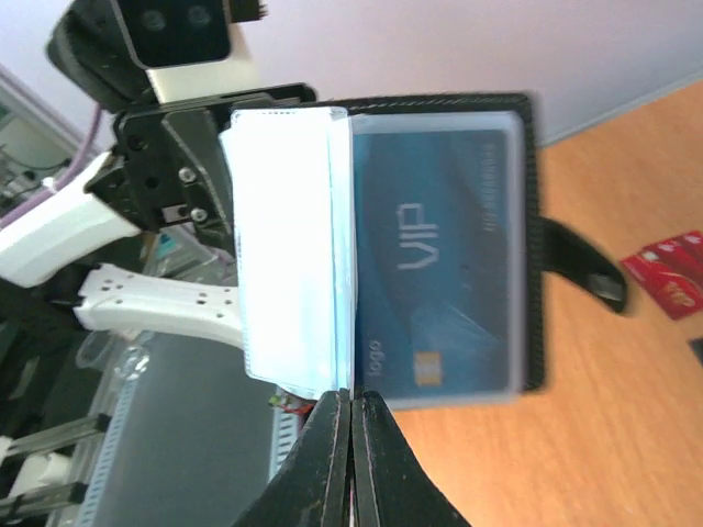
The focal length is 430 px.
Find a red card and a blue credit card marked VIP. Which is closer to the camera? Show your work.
Red card: at (672, 290), depth: about 42.3 cm
Blue credit card marked VIP: at (433, 247), depth: about 11.1 cm
Comparison: 11.1 < 42.3
Answer: blue credit card marked VIP
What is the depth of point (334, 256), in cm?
10.4
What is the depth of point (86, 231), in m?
0.361
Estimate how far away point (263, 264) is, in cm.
11.5
